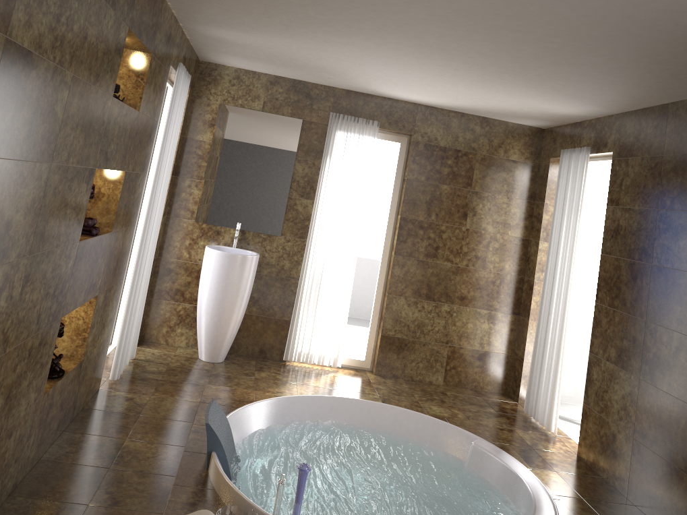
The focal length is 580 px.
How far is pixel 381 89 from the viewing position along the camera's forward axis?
4.99 m

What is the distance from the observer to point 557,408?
4835mm

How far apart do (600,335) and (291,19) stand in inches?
122

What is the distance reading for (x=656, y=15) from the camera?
2.34 m

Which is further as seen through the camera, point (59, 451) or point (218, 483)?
point (59, 451)

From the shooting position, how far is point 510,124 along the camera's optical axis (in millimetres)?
5472

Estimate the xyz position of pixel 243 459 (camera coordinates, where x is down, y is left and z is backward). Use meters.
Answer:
(1.02, 0.52, -3.34)

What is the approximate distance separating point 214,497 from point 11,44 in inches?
81.4

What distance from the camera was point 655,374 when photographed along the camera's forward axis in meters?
3.78

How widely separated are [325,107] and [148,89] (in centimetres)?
210

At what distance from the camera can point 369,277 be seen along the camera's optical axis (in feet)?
26.6

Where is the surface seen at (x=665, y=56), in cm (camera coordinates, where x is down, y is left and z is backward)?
(-102, -166, -285)

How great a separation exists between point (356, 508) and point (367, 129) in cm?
322

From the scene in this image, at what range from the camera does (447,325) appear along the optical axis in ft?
18.4

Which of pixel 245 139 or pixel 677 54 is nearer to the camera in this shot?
pixel 677 54

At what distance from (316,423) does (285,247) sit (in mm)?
1778

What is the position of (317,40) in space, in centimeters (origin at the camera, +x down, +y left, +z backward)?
(-142, 17, -367)

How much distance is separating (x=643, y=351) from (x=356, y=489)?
202 cm

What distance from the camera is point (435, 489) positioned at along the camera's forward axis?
3431 millimetres

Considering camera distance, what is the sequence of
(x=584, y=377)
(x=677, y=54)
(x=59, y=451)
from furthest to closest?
(x=584, y=377), (x=59, y=451), (x=677, y=54)

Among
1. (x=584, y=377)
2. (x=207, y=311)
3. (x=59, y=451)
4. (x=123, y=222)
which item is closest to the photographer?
(x=59, y=451)

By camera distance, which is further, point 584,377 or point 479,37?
point 584,377

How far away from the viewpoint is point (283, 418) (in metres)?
3.89
